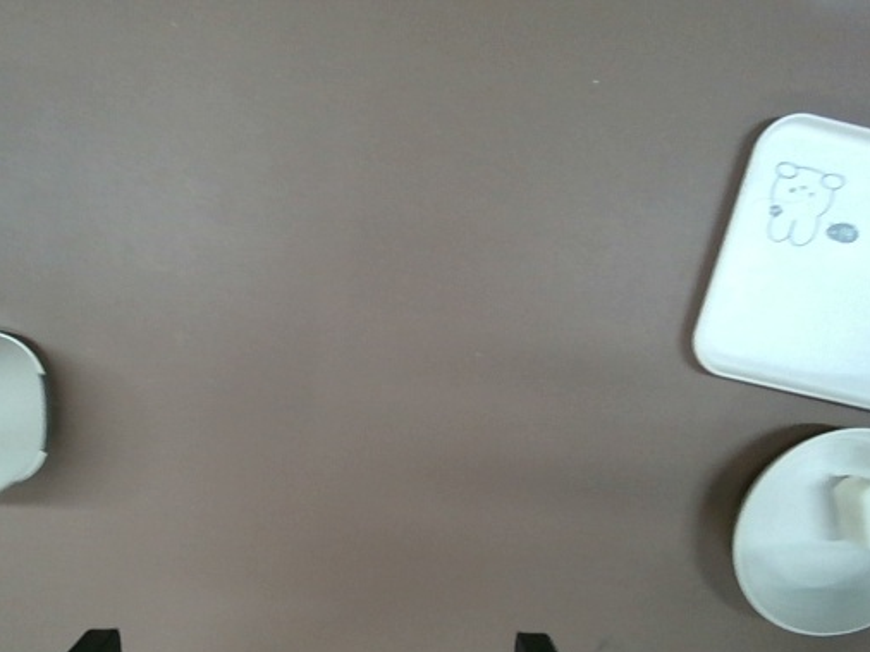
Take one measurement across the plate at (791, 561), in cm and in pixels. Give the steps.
True size: about 19.2 cm
Edge pixels: (818, 436), (818, 635)
Size in pixels = 635 - 436 = 199 px
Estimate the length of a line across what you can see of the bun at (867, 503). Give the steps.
True size: about 5.9 cm
Edge pixels: (867, 480), (867, 547)
Size in pixels = 547 - 480 = 67 px
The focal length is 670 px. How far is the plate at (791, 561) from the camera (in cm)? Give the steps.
Distance from the camera = focal length * true size / size in pixels = 670 * 19.2 / 199 = 64.6 cm
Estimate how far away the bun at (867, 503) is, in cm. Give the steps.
Distance from the camera = focal length * true size / size in pixels = 670 * 5.9 / 67 = 59.0 cm
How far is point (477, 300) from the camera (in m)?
0.58
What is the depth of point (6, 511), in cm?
61.4
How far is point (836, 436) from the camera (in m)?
0.59
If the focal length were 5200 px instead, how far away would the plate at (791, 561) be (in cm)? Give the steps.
Distance from the camera = focal length * true size / size in pixels = 5200 * 19.2 / 199 = 501.7 cm
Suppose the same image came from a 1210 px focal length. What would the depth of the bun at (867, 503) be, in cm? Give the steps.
Distance from the camera = focal length * true size / size in pixels = 1210 * 5.9 / 67 = 106.6 cm
